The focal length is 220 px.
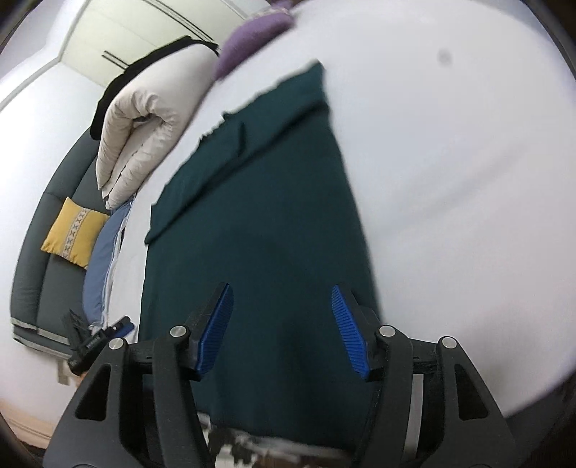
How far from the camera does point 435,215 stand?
0.140m

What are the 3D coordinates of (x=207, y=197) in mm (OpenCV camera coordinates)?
(-138, -62, 373)

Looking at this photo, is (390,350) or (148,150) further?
(148,150)

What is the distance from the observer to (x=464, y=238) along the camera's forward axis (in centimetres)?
12.0

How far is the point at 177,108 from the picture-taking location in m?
0.707

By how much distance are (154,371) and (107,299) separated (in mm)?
1176

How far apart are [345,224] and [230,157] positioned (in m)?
0.251

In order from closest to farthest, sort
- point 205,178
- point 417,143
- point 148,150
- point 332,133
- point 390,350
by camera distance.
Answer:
point 390,350
point 417,143
point 332,133
point 205,178
point 148,150

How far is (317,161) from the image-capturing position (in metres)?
0.236

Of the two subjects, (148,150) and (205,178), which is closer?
(205,178)

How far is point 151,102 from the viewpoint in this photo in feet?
2.018

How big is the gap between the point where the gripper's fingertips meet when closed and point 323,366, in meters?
0.069

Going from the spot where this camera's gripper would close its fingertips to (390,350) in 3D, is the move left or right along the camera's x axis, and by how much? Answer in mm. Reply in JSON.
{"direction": "right", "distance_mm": 35}

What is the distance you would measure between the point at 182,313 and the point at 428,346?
1.012ft

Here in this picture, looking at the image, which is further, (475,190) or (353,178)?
(353,178)

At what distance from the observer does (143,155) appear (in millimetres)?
808

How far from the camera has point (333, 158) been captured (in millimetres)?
226

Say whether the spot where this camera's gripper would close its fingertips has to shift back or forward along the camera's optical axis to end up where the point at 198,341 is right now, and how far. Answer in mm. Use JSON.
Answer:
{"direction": "back", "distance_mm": 59}

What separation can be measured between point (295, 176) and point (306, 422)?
0.787ft

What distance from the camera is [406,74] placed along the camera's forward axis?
20.7 centimetres

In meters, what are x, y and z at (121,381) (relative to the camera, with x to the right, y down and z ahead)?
(-0.052, 0.047, 0.045)

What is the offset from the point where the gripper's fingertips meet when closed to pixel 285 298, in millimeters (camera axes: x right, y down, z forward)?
(-2, 21, 62)

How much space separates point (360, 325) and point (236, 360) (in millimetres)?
162

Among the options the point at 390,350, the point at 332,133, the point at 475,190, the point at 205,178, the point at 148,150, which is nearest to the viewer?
the point at 390,350

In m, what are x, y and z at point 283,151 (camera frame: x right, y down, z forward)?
(-0.004, -0.106, 0.281)

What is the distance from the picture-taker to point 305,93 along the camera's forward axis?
301mm

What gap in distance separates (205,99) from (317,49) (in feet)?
2.083
